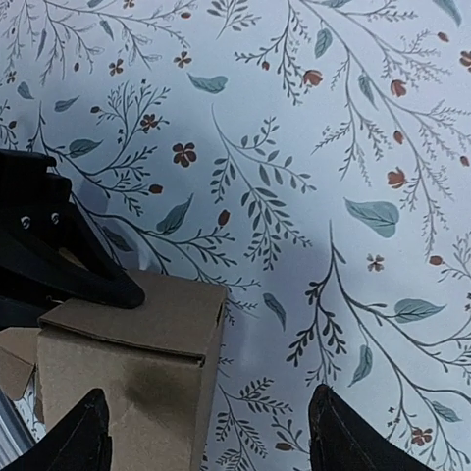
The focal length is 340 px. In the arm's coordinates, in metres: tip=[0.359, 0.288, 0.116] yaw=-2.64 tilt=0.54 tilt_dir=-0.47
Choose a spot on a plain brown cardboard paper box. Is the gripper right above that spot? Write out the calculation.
Plain brown cardboard paper box: at (149, 355)
Spot straight below the gripper: (264, 321)
Error right in the image ≈ -0.021 m
Error up in the image ≈ 0.014 m, after correcting for the viewing angle (in raw pixels, the point is below the landing spot)
Image right, in the arm's axes = (cos(yaw), sin(yaw)) = (cos(-2.64), sin(-2.64)) = (-0.877, -0.481)
Image up, in the arm's axes = (-sin(yaw), cos(yaw)) = (0.481, -0.877)
Move = error right × image right + error up × image up = -0.021 × (-0.877, -0.481) + 0.014 × (0.481, -0.877) = (0.025, -0.002) m
New position = tip + move = (0.359, 0.288) + (0.025, -0.002) = (0.384, 0.286) m
Distance to move = √(0.025² + (-0.002)²) = 0.025 m
Lined up (within 0.02 m)? 0.025 ≥ 0.02, so no
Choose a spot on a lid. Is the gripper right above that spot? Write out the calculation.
Lid: at (178, 318)
Spot straight below the gripper: (264, 321)
Error right in the image ≈ -0.024 m
Error up in the image ≈ 0.019 m
Image right, in the arm's axes = (cos(yaw), sin(yaw)) = (cos(-2.64), sin(-2.64)) = (-0.877, -0.481)
Image up, in the arm's axes = (-sin(yaw), cos(yaw)) = (0.481, -0.877)
Move = error right × image right + error up × image up = -0.024 × (-0.877, -0.481) + 0.019 × (0.481, -0.877) = (0.030, -0.005) m
New position = tip + move = (0.359, 0.288) + (0.030, -0.005) = (0.389, 0.283) m
Distance to move = √(0.030² + (-0.005)²) = 0.030 m
Lined up (within 0.02 m)? 0.030 ≥ 0.02, so no
